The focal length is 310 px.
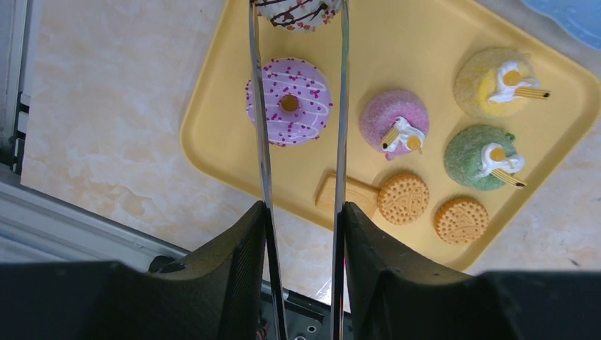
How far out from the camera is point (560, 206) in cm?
29.1

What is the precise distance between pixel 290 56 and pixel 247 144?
0.086 metres

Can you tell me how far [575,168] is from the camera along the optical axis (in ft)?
0.909

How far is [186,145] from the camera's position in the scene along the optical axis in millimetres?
276

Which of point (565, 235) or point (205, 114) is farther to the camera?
point (565, 235)

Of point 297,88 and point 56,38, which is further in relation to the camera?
point 56,38

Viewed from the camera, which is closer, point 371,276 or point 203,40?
point 371,276

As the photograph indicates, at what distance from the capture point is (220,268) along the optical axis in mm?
72

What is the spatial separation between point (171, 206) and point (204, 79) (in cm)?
13.3

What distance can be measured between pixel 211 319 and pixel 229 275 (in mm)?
15

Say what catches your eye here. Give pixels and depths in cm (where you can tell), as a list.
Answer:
- purple donut (288, 101): 24.0 cm
- yellow tray (397, 42): 24.2 cm
- white chocolate-drizzled donut (298, 8)

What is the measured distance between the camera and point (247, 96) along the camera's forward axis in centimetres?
25.0

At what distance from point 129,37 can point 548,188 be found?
1.301 feet

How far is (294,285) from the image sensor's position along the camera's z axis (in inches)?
13.25

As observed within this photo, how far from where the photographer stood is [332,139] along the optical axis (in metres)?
0.272

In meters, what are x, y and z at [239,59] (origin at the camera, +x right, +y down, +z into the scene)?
(-0.054, -0.091, 0.251)

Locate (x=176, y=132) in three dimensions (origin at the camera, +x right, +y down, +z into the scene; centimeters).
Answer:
(-11.7, -3.4, 27.8)

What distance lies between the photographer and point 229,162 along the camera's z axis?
0.285 meters
